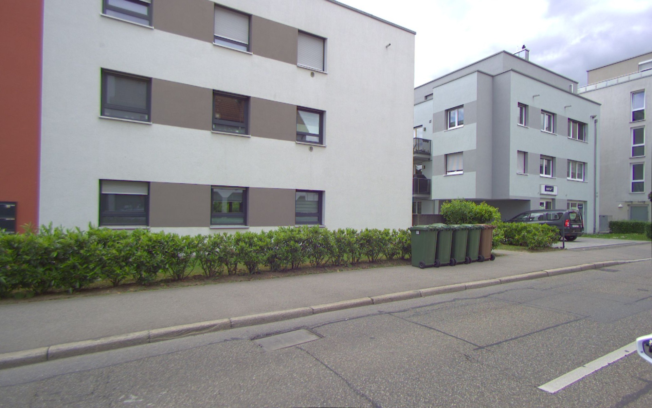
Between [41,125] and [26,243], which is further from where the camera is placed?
[41,125]

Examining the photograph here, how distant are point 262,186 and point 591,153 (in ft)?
84.3

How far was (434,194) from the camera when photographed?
22.1 metres

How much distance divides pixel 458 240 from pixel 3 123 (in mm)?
12171

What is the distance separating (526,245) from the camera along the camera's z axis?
41.9 feet

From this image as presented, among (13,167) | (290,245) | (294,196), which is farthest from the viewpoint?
(294,196)

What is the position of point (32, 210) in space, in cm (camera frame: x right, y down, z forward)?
(-775, 11, 874)

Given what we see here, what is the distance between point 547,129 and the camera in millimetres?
22252

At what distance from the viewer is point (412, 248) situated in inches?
346

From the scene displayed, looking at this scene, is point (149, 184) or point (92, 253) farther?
point (149, 184)

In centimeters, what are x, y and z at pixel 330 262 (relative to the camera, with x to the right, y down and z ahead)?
(6, 136, 841)

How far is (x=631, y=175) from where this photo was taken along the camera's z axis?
26934mm

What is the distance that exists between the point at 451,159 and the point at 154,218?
17.4 m

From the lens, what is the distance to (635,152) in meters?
28.7

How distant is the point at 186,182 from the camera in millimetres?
10575

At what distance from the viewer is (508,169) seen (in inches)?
769

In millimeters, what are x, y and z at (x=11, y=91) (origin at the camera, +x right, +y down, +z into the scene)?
(-8049, -2795, 8496)

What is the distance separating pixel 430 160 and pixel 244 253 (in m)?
18.1

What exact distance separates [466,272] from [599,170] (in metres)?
29.3

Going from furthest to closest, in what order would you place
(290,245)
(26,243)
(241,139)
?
1. (241,139)
2. (290,245)
3. (26,243)

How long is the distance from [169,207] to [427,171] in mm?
18948

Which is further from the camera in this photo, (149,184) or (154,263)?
(149,184)

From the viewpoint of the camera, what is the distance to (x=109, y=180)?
9749mm
